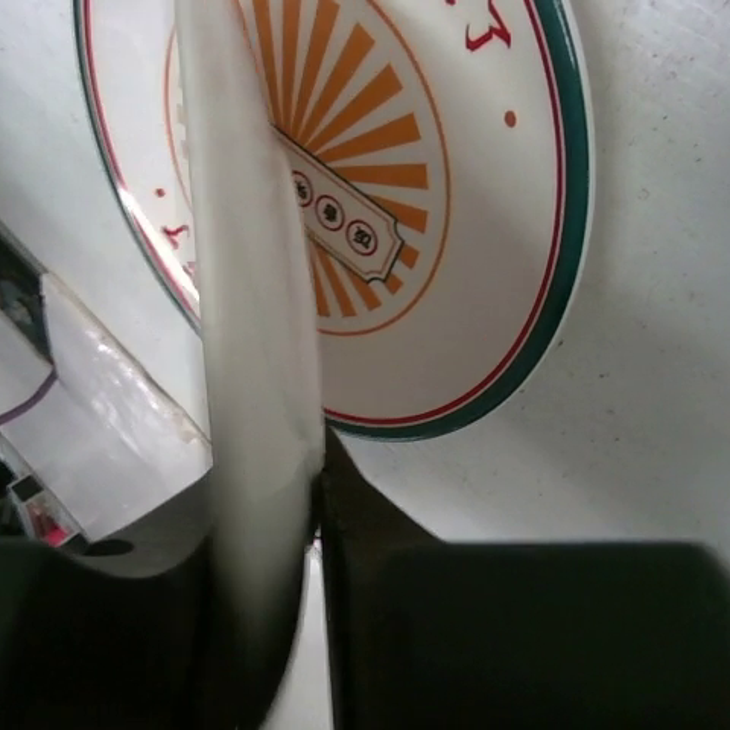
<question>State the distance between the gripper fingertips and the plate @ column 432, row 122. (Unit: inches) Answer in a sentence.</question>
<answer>The Euclidean distance from the gripper fingertips to the plate @ column 432, row 122 is 3.3 inches.</answer>
